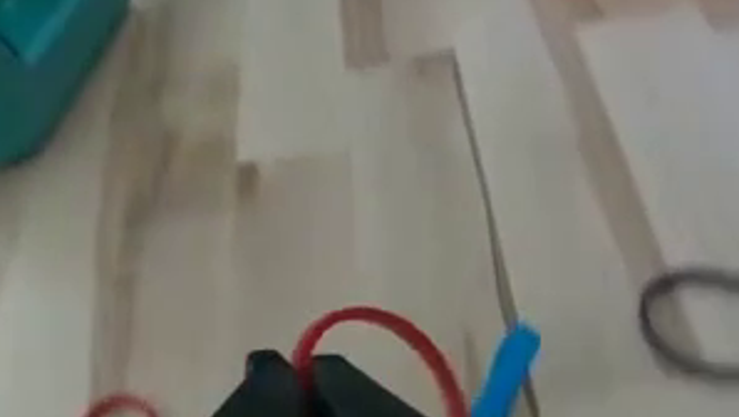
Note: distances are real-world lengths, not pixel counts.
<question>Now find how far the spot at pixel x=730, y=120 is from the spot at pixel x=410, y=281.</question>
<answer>The vector from the spot at pixel x=410, y=281 to the spot at pixel x=730, y=120 has a length of 11.6 centimeters.</answer>
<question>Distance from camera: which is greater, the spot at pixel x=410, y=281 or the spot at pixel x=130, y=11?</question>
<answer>Depth comparison of the spot at pixel x=410, y=281 and the spot at pixel x=130, y=11: the farther is the spot at pixel x=130, y=11.</answer>
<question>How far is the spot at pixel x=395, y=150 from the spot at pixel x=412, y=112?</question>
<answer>The estimated distance from the spot at pixel x=412, y=112 to the spot at pixel x=395, y=150 is 2.0 centimeters.</answer>
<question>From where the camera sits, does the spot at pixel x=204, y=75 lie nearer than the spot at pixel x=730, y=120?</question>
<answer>no</answer>
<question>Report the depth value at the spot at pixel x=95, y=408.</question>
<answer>The z-distance from the camera to the spot at pixel x=95, y=408 is 23.5 centimeters.</answer>
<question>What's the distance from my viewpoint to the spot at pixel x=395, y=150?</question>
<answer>The spot at pixel x=395, y=150 appears at a camera distance of 29.5 centimeters.</answer>
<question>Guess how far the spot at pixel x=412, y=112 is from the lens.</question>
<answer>The range from the camera to the spot at pixel x=412, y=112 is 30.7 centimeters.</answer>
